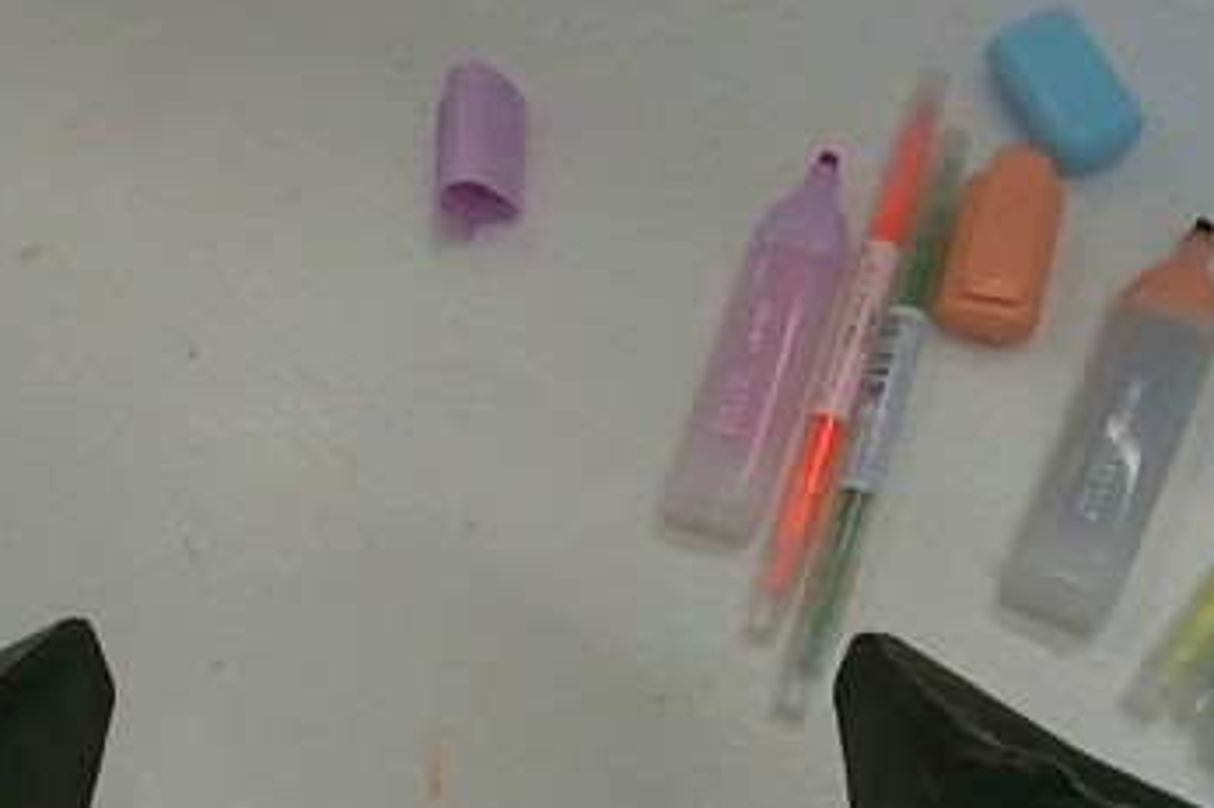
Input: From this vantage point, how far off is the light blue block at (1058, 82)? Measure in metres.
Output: 0.330 m
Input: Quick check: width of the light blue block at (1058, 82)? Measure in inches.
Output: 0.9 in
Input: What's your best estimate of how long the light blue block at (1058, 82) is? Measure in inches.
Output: 1.7 in
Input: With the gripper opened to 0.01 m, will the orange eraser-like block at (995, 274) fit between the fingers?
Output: no
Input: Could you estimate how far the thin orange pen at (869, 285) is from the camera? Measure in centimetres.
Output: 33.1 cm
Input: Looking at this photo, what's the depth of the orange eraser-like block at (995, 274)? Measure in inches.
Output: 12.5 in
